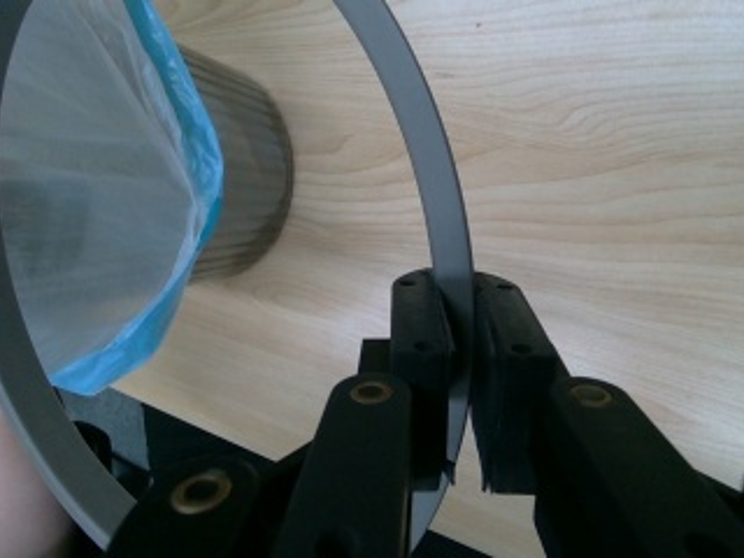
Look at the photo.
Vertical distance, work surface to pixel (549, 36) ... 0.0 cm
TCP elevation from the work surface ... 20.5 cm
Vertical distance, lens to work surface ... 30.8 cm
